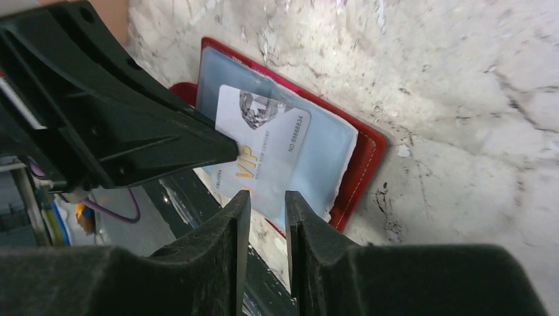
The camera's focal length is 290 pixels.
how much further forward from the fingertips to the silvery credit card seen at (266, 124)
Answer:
approximately 4.4 centimetres
